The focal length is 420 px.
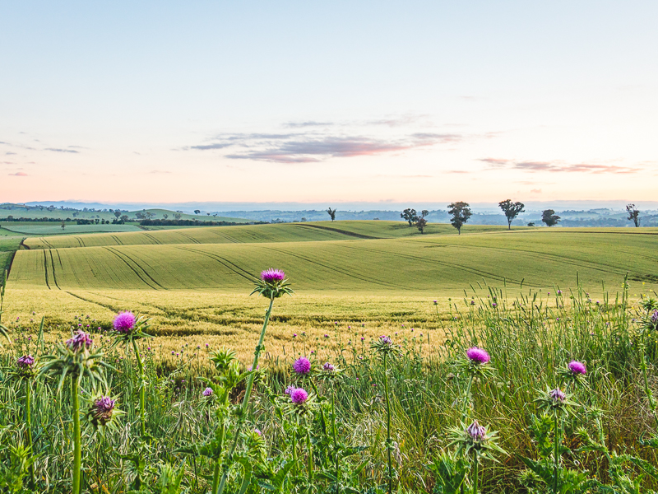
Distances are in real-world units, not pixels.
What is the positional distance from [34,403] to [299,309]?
21615 millimetres

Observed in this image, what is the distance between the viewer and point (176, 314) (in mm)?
24431

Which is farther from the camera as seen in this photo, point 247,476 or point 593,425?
point 593,425

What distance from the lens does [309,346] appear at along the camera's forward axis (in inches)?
552

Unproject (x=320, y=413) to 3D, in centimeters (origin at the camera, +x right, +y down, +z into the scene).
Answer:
(-7, 133, 332)

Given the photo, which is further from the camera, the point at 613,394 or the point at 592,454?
the point at 613,394

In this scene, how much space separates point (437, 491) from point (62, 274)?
67.3 metres

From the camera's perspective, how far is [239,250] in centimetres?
7187

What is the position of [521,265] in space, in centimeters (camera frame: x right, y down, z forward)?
(2411, 235, 5336)

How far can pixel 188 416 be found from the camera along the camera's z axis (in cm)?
471

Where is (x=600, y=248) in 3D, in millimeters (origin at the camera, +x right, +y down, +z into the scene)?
(39915, 220, 63295)

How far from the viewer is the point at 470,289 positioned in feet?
133

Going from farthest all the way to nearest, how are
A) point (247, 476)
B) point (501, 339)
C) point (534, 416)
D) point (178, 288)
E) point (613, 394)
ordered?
point (178, 288)
point (501, 339)
point (613, 394)
point (534, 416)
point (247, 476)

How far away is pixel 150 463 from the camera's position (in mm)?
3245

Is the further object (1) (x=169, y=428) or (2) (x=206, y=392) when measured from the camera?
(1) (x=169, y=428)

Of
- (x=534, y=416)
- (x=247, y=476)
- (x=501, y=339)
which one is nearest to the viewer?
(x=247, y=476)

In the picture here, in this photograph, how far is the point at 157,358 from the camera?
40.2 ft

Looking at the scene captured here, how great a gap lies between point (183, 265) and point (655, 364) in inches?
2412

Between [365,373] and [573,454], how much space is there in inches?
175

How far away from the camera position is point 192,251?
239 ft

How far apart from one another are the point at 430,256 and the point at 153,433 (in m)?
60.4

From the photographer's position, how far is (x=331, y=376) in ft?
11.9

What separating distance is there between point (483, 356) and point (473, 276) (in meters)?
49.1
